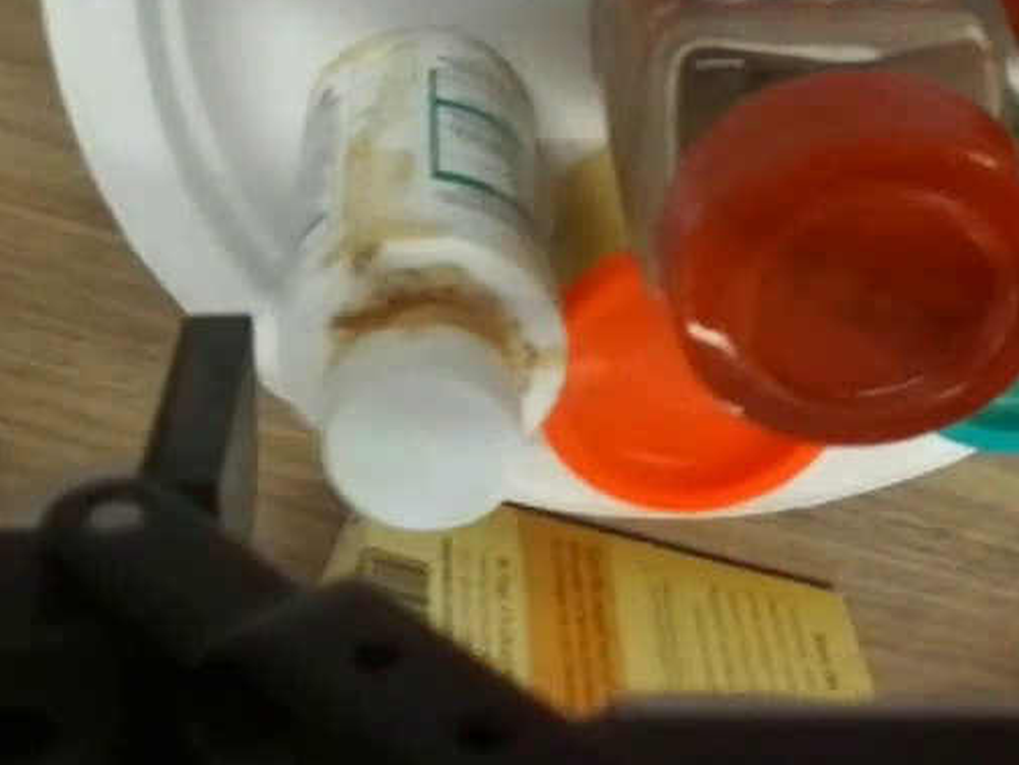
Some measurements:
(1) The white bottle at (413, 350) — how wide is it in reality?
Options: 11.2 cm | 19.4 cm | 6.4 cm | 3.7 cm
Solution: 3.7 cm
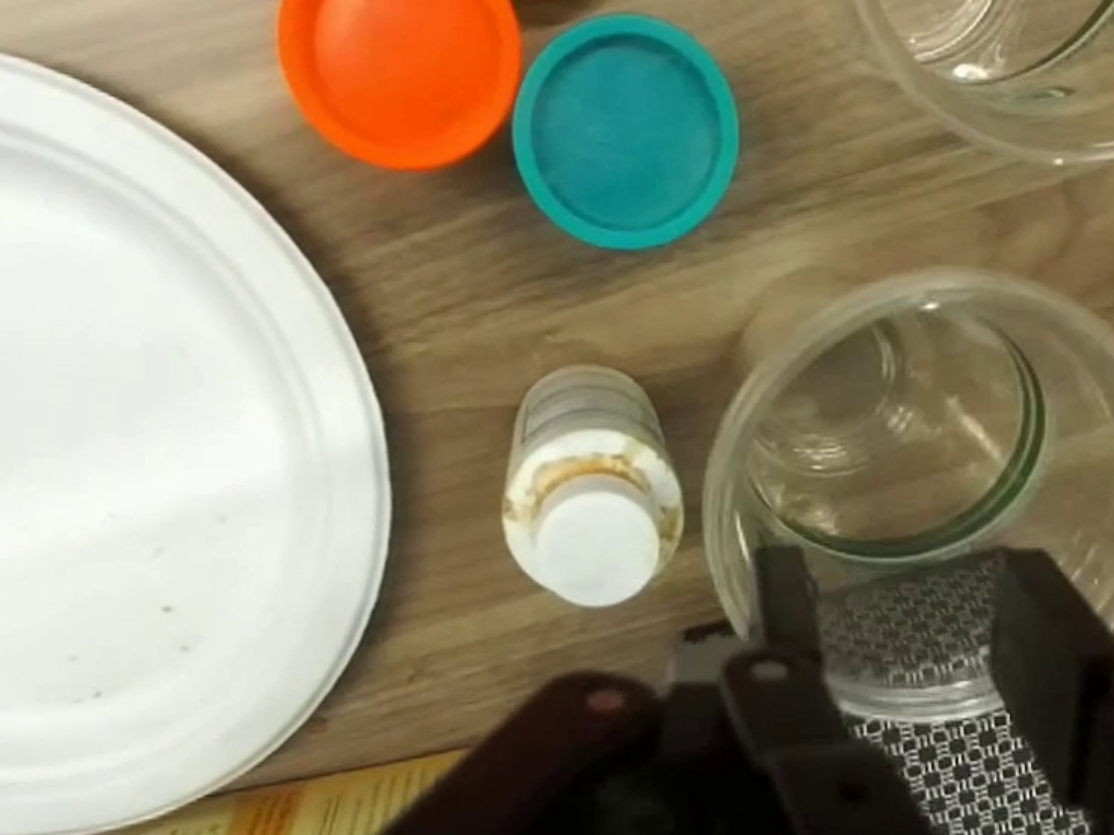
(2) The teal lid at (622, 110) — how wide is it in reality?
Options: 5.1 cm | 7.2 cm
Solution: 5.1 cm
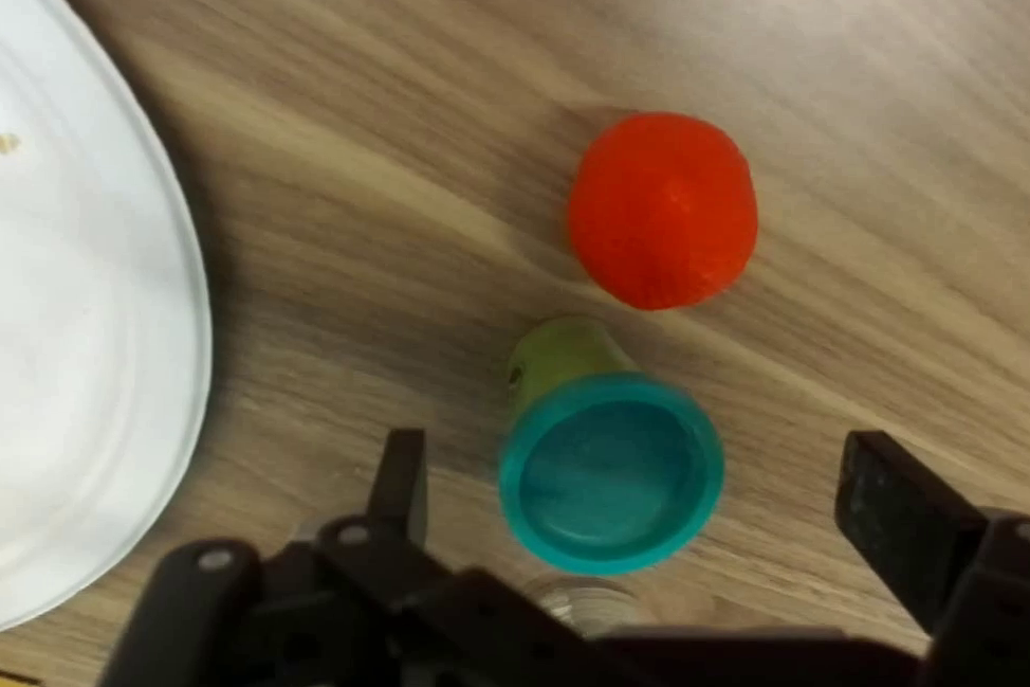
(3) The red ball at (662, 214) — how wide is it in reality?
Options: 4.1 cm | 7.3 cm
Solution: 4.1 cm
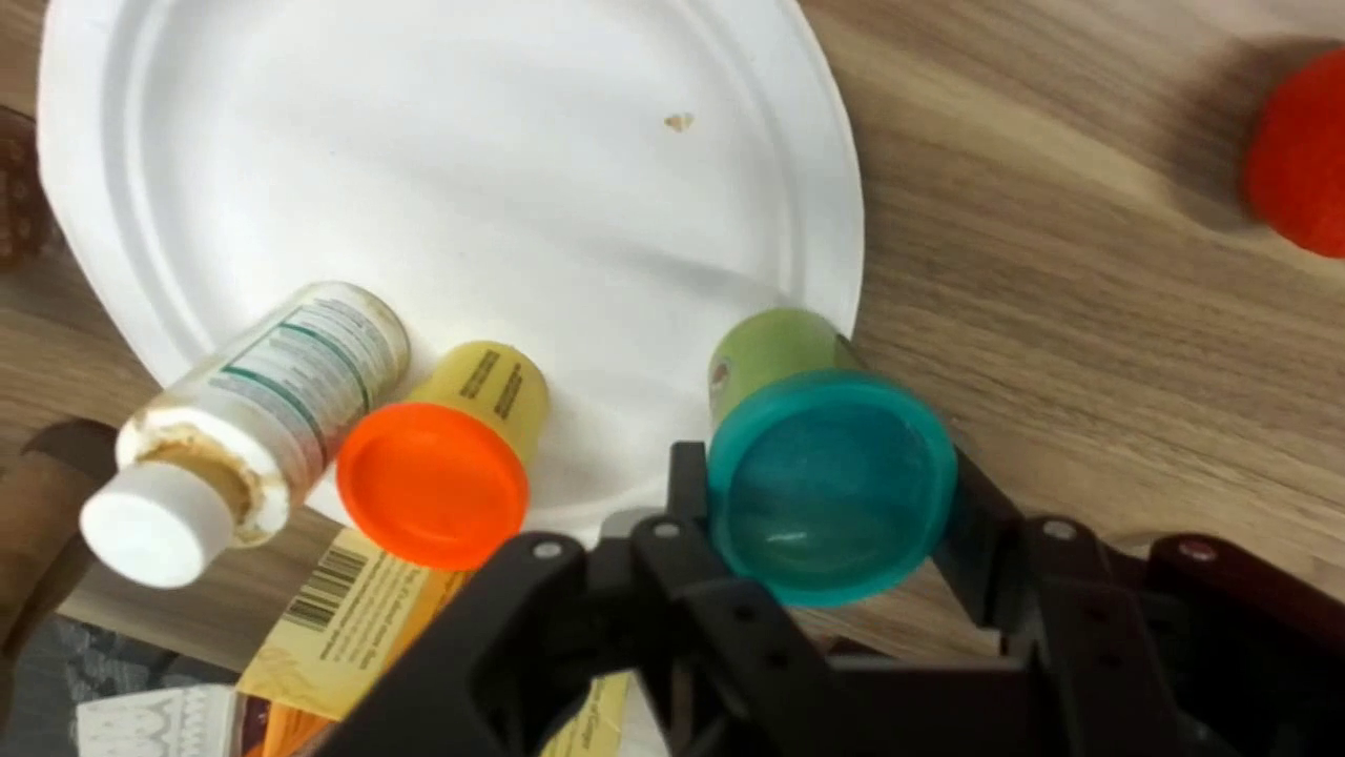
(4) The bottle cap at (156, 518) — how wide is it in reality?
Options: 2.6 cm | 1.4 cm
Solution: 2.6 cm
